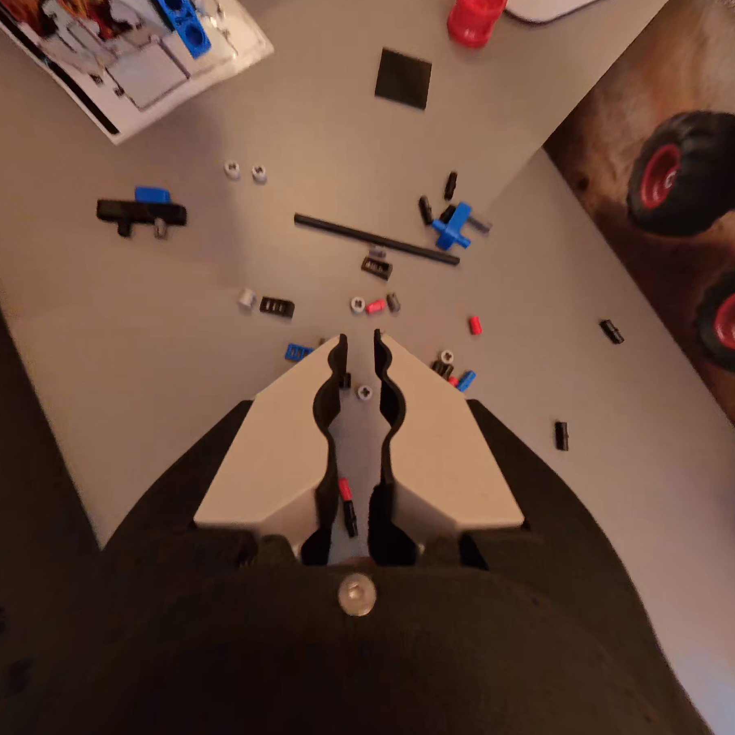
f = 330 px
Q: Is the spot at [66, 131] in excess of 8 cm from the lens? Return a boolean.
A: true
Q: Say the depth of the spot at [700, 708].
A: approximately 18.0 cm
Q: Estimate the camera's range to the spot at [78, 35].
A: approximately 16.8 cm
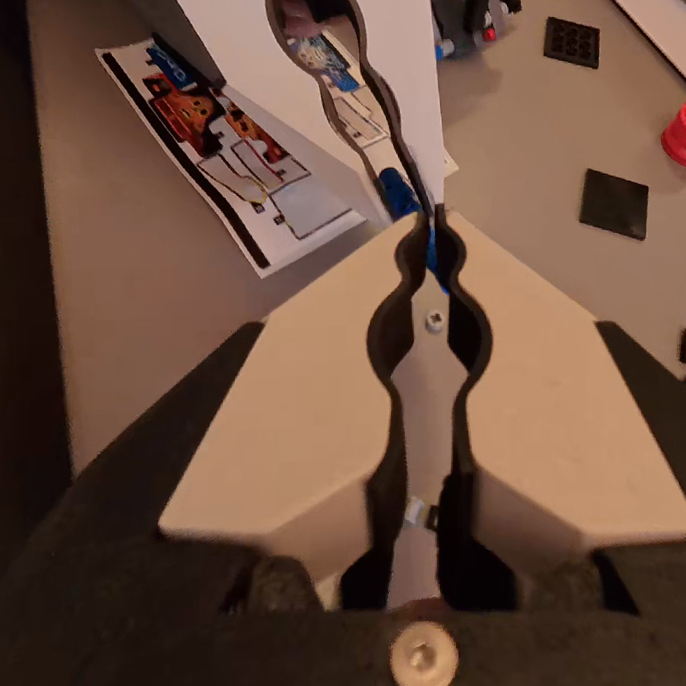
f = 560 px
Q: Is the spot at [440, 252] in excess of 6 cm from the lens? Return a boolean.
A: true
Q: Say the depth of the spot at [83, 123].
A: approximately 25.9 cm
Q: Estimate the camera's range to the spot at [221, 448].
A: approximately 7.9 cm
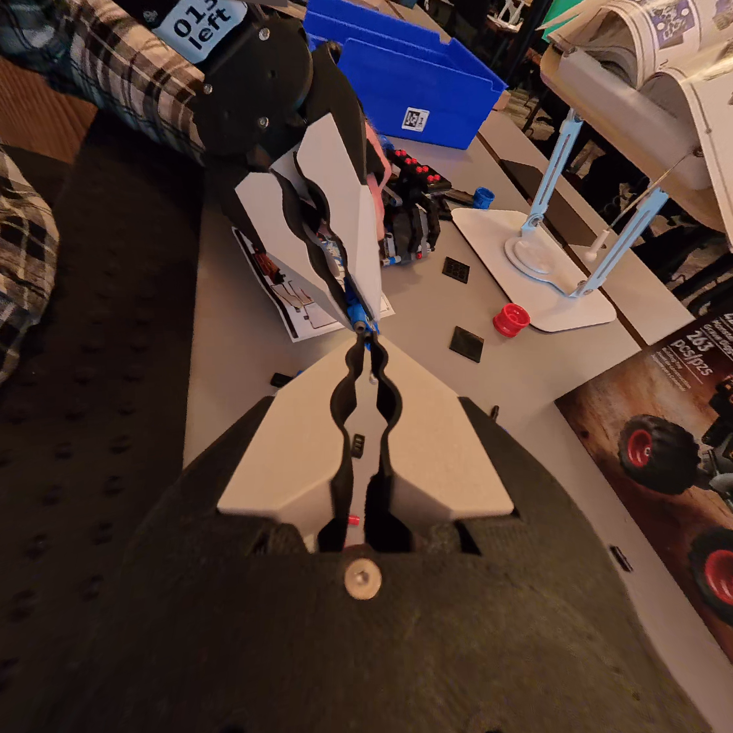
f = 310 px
Q: Is the spot at [405, 374] in excess of 5 cm from the lens? Return a boolean.
A: true
Q: Say the depth of the spot at [51, 270].
A: approximately 20.0 cm
Q: Estimate the camera's range to the spot at [12, 303].
A: approximately 17.0 cm
